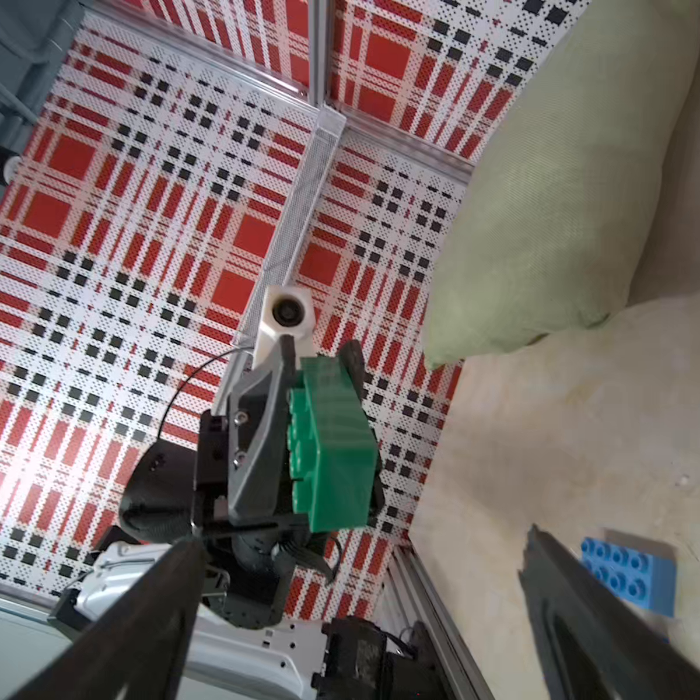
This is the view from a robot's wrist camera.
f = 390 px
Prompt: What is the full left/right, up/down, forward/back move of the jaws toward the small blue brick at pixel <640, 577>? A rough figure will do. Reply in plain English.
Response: To get to the small blue brick at pixel <640, 577>: 0.19m to the right, 0.17m down and 0.11m forward.

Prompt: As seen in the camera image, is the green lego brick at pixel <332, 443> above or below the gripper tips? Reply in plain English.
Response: In the camera image, the green lego brick at pixel <332, 443> is above the gripper tips.

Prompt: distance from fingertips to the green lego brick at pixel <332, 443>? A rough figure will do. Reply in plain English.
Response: Around 0.05m, I'd say.

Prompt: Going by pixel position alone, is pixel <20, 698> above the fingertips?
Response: No.

